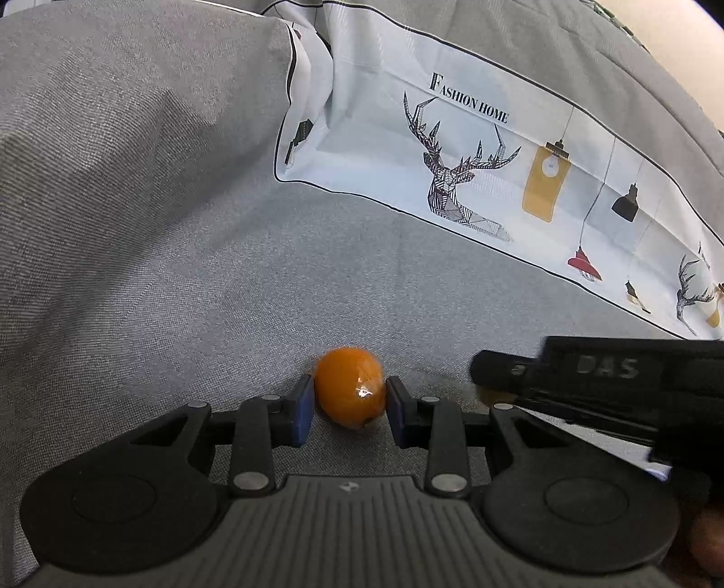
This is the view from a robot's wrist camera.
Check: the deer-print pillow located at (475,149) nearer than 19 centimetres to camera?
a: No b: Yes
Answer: a
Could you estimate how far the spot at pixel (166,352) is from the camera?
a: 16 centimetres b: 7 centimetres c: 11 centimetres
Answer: a
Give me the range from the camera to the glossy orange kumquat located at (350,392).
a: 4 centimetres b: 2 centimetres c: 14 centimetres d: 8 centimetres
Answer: c
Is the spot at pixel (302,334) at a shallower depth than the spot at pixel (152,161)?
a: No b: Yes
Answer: a
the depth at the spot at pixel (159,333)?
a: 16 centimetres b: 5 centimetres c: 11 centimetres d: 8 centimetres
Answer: a
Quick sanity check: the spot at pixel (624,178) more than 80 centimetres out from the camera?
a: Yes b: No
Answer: b
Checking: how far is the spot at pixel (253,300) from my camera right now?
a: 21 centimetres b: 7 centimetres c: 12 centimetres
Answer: a
